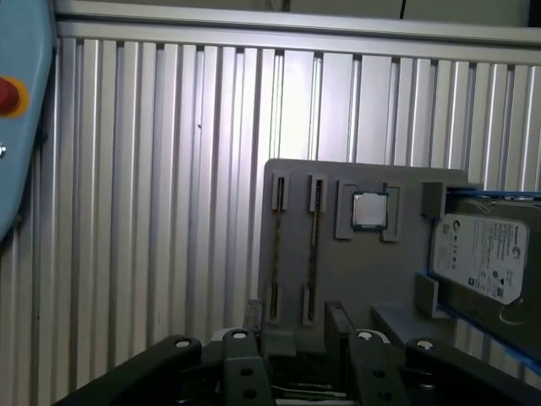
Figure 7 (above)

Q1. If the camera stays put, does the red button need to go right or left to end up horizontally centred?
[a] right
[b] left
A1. a

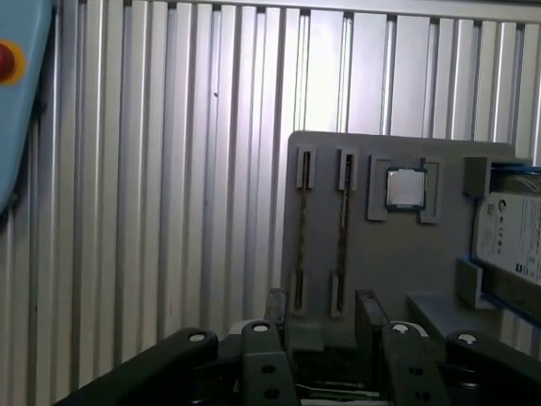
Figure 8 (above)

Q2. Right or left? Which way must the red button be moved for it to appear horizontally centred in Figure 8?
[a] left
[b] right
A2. b

